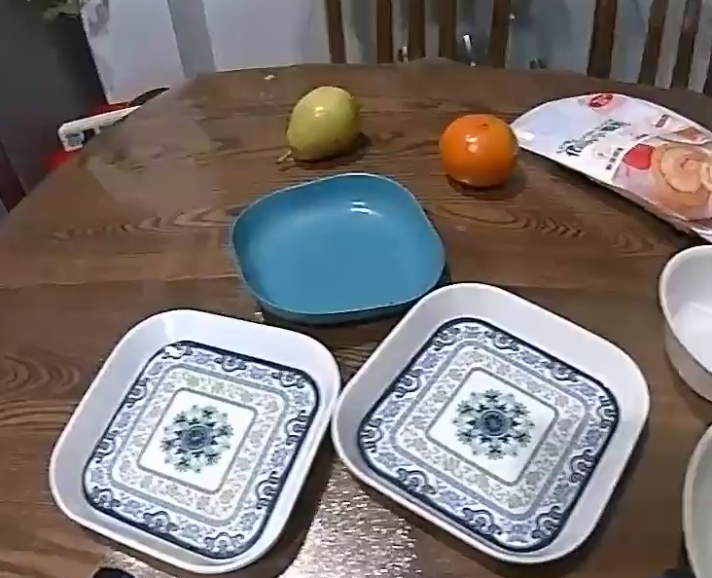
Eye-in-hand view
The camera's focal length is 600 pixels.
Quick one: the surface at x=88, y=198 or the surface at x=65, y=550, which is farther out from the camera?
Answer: the surface at x=88, y=198
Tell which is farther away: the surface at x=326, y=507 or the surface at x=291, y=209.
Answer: the surface at x=291, y=209
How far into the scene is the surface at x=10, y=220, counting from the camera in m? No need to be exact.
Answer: 0.50 m
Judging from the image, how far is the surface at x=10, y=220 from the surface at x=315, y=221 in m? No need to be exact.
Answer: 0.31 m
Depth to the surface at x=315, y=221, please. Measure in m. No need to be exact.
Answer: 0.43 m
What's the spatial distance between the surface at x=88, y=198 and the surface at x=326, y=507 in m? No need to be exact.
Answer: 0.37 m
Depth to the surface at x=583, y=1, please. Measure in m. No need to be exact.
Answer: 1.22 m
